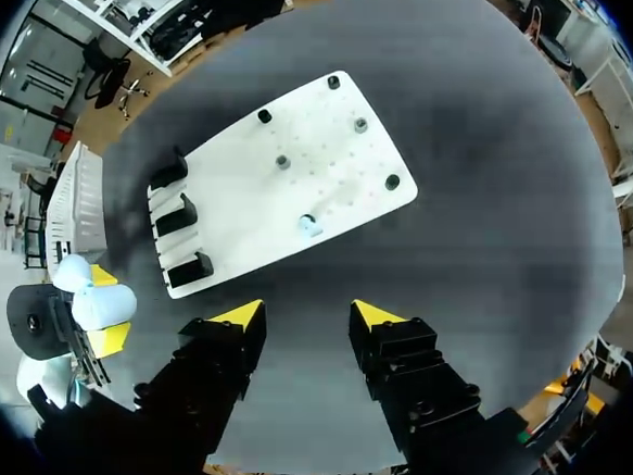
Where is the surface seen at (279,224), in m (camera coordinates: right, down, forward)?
(-0.034, -0.012, 0.210)

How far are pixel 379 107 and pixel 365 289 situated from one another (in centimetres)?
17.7

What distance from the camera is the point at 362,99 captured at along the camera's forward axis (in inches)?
7.76

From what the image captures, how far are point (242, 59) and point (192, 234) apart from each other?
24.9cm

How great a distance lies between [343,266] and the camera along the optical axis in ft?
0.66

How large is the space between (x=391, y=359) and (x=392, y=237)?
135 mm

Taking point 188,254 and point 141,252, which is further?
point 141,252

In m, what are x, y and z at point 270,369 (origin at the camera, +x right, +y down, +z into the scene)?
(-0.048, 0.141, 0.213)

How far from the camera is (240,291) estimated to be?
0.728 ft

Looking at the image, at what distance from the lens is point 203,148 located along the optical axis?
0.23 m

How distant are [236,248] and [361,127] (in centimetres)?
16.6

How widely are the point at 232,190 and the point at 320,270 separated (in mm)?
119

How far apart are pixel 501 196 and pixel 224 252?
0.29 metres

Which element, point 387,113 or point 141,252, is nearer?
point 387,113

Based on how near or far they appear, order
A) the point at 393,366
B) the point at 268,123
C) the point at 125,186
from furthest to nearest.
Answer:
1. the point at 125,186
2. the point at 268,123
3. the point at 393,366

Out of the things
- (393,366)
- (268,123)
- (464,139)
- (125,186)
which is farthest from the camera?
(125,186)

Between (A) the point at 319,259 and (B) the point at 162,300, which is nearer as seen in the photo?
(A) the point at 319,259

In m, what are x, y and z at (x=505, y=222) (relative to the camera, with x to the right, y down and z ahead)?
(0.185, -0.011, 0.169)

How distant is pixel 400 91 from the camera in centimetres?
19.3

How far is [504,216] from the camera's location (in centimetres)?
16.9

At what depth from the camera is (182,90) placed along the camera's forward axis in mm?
262

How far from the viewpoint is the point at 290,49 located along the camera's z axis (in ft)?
0.73

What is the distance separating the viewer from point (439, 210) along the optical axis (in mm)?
185
